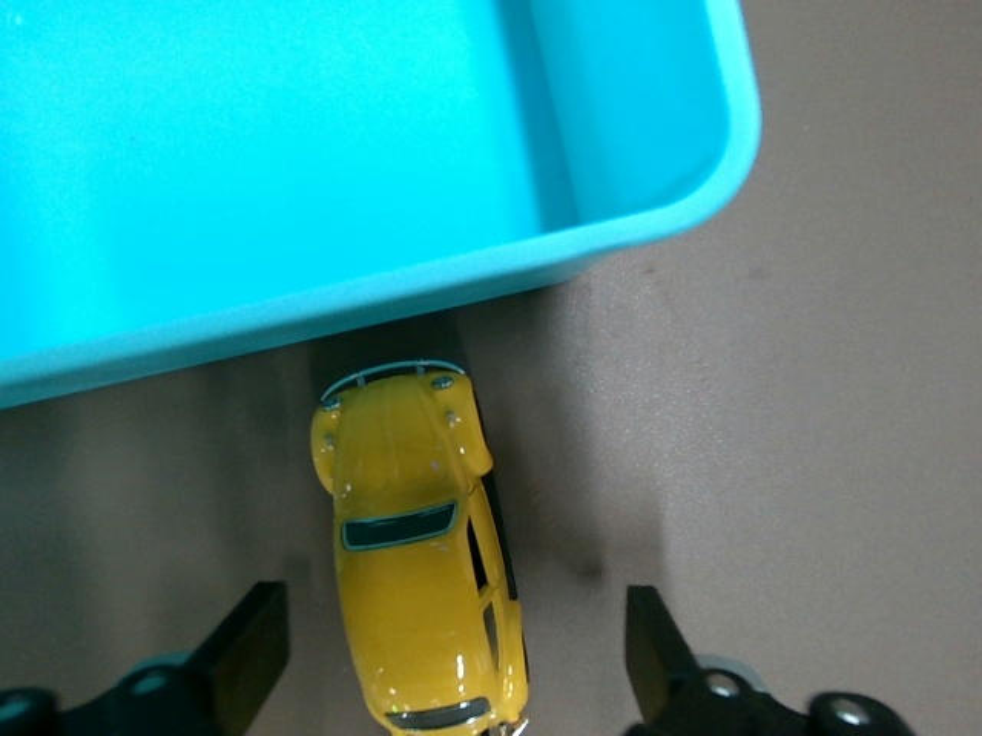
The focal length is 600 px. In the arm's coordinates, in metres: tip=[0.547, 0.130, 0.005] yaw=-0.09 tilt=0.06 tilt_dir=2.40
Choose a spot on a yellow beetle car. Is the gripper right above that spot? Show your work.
Yellow beetle car: pixel (431, 609)
Where the gripper would land: (458, 599)
Gap right in the picture ≈ -0.004 m
Gap up in the picture ≈ 0.008 m
Picture right, in the arm's axes = (cos(yaw), sin(yaw)) = (cos(-0.09), sin(-0.09)) = (0.996, -0.090)
Picture up, in the arm's axes = (-sin(yaw), cos(yaw)) = (0.090, 0.996)
Move = gap right × picture right + gap up × picture up = -0.004 × (0.996, -0.090) + 0.008 × (0.090, 0.996) = (-0.003, 0.008) m
Goal = tip + move = (0.547, 0.130) + (-0.003, 0.008) = (0.544, 0.138) m
Distance to move = √((-0.003)² + 0.008²) = 0.009 m
Lined up (within 0.02 m)? 0.009 < 0.02, so yes
